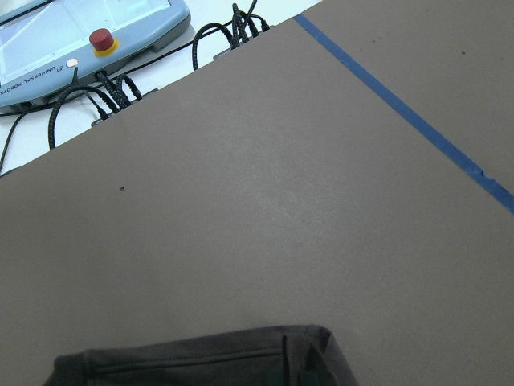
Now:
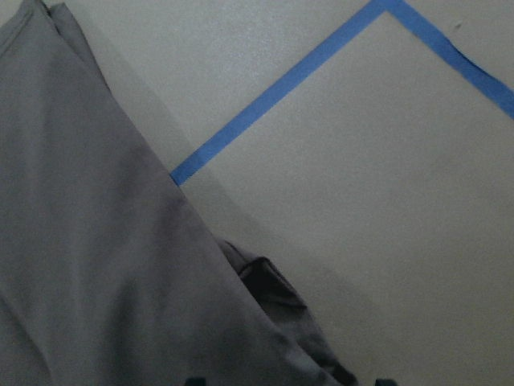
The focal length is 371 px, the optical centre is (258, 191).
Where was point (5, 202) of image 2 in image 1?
out of view
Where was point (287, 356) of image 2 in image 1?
out of view
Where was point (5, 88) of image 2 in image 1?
out of view
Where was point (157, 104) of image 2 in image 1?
out of view
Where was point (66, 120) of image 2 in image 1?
out of view
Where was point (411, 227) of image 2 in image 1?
out of view
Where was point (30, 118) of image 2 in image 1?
out of view
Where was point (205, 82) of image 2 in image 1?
out of view
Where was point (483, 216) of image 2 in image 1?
out of view
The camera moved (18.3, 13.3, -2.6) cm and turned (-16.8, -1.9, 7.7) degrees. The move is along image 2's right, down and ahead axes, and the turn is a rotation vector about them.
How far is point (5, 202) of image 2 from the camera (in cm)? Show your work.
Same point in image 1: out of view, so can't triangulate
Estimated depth ≈ 22.9 cm
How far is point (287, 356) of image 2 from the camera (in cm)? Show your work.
Same point in image 1: out of view, so can't triangulate
Estimated depth ≈ 17.0 cm
